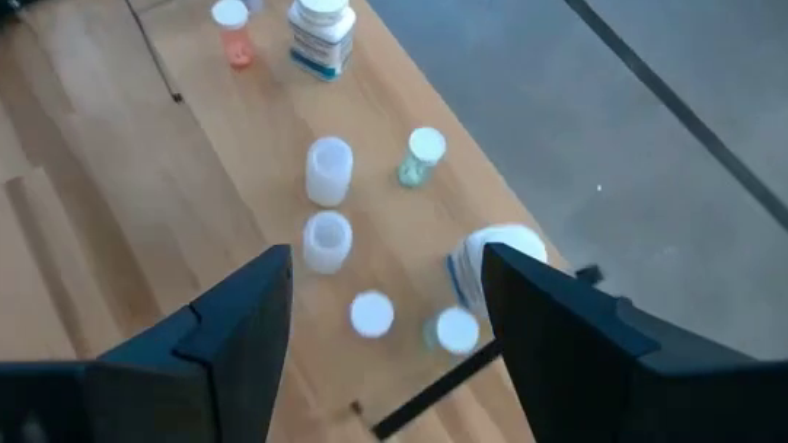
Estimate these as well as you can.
which way does the pink bottle at (229, 10) need to move to get to the white cap at (372, 306)? left or right?
right

State whether the fingertips appear to the right or left of the white bottle at (322, 18) in the image.
right

Tell me whether the white cap at (372, 306) needs to go down or up in the image to reach the pink bottle at (229, 10).
up

